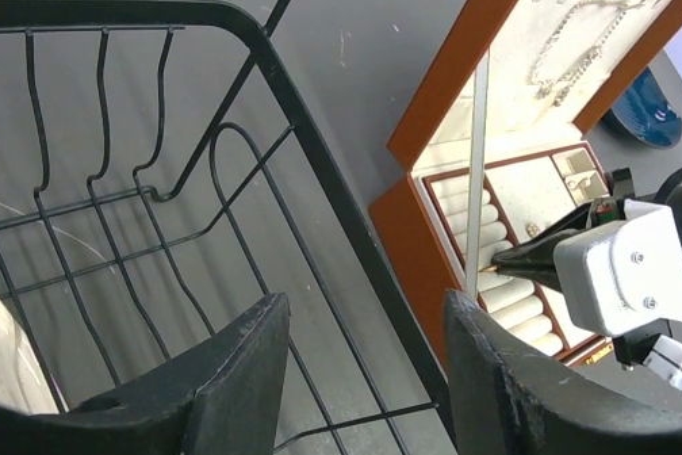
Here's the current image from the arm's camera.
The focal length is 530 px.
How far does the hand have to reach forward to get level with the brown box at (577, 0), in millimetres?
257 millimetres from the fingertips.
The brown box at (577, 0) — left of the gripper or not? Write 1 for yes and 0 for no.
0
